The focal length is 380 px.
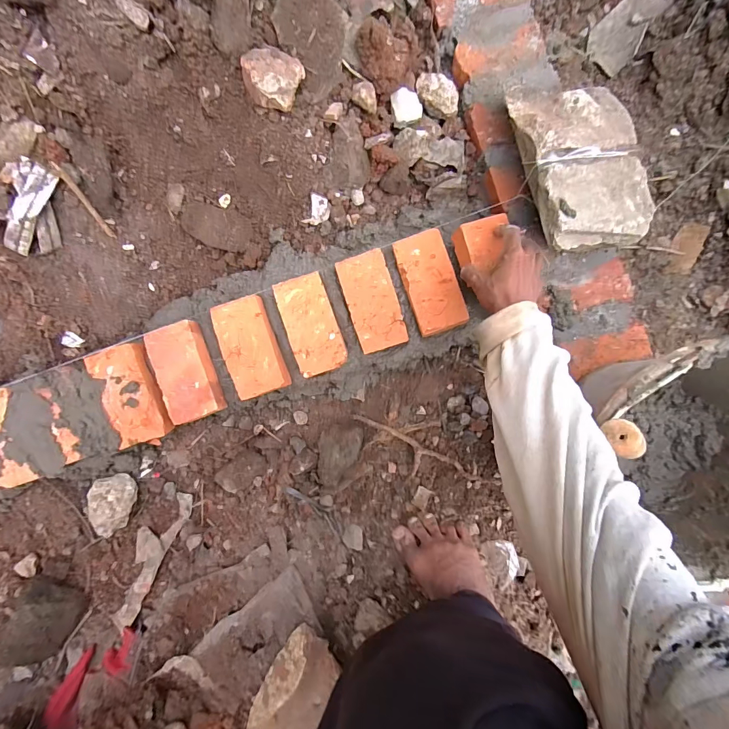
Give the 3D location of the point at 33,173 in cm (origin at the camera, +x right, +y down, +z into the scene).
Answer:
(-44.6, -25.7, 50.8)

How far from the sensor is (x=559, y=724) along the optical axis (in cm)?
18.0

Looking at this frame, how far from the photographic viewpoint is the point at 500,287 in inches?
18.93

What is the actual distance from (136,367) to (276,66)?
47.5 cm

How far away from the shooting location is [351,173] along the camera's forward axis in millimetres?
588

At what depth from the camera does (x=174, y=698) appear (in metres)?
0.465

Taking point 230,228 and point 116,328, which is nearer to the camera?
point 230,228

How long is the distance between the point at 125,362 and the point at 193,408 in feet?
0.431

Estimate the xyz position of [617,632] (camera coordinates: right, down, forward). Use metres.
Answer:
(0.131, 0.139, 0.195)

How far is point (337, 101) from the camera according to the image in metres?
0.561

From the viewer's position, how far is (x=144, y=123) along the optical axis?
507 millimetres

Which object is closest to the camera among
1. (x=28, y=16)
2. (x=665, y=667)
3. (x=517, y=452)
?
(x=665, y=667)

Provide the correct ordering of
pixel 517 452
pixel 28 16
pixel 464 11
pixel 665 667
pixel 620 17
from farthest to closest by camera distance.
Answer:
pixel 620 17 → pixel 464 11 → pixel 28 16 → pixel 517 452 → pixel 665 667

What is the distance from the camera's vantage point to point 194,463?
0.678 meters

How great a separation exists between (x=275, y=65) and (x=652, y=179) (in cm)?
64.8

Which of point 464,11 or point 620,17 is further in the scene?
point 620,17

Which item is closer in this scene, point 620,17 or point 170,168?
point 170,168

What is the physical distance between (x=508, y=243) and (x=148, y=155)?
1.689ft

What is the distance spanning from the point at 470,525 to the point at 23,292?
80.9 centimetres

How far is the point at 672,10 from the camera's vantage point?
634 mm

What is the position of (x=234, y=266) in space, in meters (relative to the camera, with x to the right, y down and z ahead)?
(-0.218, -0.166, 0.633)

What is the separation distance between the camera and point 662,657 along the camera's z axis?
6.86 inches

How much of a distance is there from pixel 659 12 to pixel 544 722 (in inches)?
39.10
